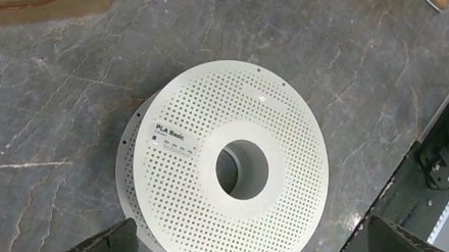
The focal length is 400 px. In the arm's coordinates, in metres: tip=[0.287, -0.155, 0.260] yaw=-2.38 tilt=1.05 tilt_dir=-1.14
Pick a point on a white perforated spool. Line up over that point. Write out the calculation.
White perforated spool: at (241, 169)
Spot straight below the gripper: (119, 219)
Error right in the image ≈ 0.119 m
Error up in the image ≈ 0.050 m
Image right, in the arm's axes = (cos(yaw), sin(yaw)) = (cos(-2.38), sin(-2.38)) = (-0.724, -0.690)
Image up, in the arm's axes = (-sin(yaw), cos(yaw)) = (0.690, -0.724)
Move = error right * image right + error up * image up = 0.119 * (-0.724, -0.690) + 0.050 * (0.690, -0.724) = (-0.052, -0.118) m
New position = tip + move = (0.287, -0.155) + (-0.052, -0.118) = (0.235, -0.273) m
Length of the move = sqrt((-0.052)^2 + (-0.118)^2) = 0.129 m
Lined up before moving (within 0.02 m)? 0.129 >= 0.02, so no
